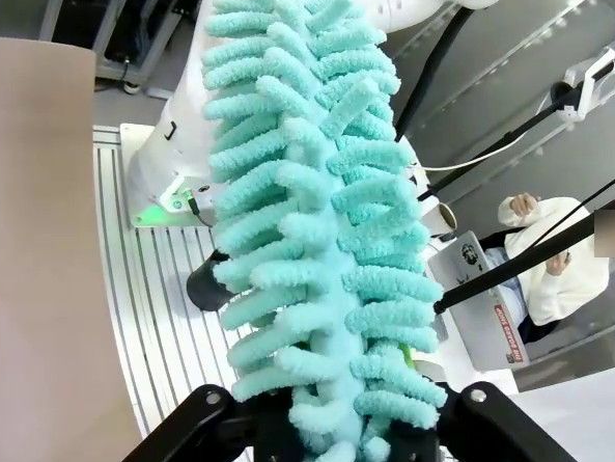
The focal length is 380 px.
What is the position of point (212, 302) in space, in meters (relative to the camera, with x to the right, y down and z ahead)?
(-0.160, 0.120, 0.610)

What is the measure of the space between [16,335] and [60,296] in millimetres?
73

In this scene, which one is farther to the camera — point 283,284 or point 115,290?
point 115,290

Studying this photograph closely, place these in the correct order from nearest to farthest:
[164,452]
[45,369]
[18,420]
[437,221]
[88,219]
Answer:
[164,452] < [18,420] < [45,369] < [88,219] < [437,221]

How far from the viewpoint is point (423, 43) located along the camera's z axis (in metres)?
2.34

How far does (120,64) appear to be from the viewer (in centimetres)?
148.0

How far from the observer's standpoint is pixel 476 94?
218.2cm

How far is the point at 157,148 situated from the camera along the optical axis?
22.60 inches

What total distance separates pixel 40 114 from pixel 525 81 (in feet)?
7.96

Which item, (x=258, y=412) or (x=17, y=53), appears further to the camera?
(x=17, y=53)

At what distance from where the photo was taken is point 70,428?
29.6 cm

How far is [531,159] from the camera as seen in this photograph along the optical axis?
1983mm

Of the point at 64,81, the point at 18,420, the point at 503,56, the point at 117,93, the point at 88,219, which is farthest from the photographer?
the point at 503,56

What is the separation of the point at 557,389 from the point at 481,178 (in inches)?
79.30

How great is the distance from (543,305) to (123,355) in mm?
1512

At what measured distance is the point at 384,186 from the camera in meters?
0.10

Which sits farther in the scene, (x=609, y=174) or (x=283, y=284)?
(x=609, y=174)

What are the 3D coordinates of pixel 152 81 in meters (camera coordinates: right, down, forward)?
(-0.770, -0.753, 1.673)

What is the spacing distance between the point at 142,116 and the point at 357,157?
177.6cm

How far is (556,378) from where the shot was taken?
198.2 centimetres

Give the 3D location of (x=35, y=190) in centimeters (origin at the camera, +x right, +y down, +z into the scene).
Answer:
(-34.2, -5.3, 38.4)

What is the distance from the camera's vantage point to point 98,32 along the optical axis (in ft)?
4.66

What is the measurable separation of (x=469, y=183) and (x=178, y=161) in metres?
2.11
